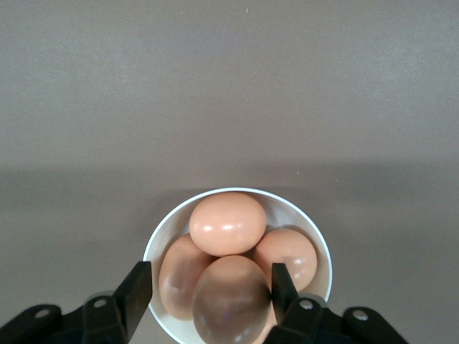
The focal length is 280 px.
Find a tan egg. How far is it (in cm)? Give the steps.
Pixel: (285, 246)
Opposite edges: (271, 232), (304, 287)
Span in pixels = √((304 - 271)² + (287 - 232)²) = 64 px
Actual span ≈ 3.9 cm
Distance from the camera = focal length · actual span / span in pixels = 280 · 3.9 / 64 = 17.1 cm
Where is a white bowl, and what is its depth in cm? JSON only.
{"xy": [284, 214], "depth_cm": 18.8}
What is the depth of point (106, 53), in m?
0.193
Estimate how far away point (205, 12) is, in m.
0.188
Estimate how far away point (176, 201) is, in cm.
21.1
